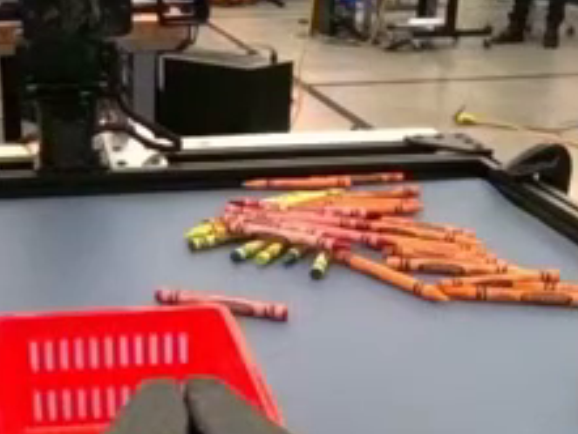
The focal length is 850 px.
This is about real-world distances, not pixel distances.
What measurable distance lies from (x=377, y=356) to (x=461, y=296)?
10.2 centimetres

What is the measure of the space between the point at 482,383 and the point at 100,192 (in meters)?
0.393

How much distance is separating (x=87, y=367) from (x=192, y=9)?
1.131 feet

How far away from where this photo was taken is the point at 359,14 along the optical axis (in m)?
5.058

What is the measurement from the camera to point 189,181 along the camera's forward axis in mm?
751

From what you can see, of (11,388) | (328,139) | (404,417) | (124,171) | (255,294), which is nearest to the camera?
(11,388)

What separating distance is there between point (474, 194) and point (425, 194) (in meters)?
0.040

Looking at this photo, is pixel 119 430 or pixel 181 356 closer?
pixel 119 430

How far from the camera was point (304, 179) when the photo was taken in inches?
30.30

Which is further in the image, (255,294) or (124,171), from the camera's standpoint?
(124,171)

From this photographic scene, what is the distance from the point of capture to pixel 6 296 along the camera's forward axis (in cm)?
52.3

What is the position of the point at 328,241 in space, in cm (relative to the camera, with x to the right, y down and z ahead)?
(2.4, 1.8, 61.2)

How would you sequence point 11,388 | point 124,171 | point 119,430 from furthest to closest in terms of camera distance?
point 124,171 > point 11,388 > point 119,430

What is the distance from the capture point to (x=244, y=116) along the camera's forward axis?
2.891 meters

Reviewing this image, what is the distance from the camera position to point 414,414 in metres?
0.429

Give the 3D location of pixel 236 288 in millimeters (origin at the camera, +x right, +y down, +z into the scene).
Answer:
(-35, 47, 557)

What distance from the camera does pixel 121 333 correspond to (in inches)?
15.28

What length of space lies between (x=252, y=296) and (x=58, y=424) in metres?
0.187

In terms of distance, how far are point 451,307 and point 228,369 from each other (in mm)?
220

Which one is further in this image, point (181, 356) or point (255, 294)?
point (255, 294)

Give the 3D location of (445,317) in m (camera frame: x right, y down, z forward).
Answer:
(0.090, 0.061, 0.535)

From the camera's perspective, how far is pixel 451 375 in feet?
1.538

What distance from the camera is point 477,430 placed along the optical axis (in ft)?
1.381
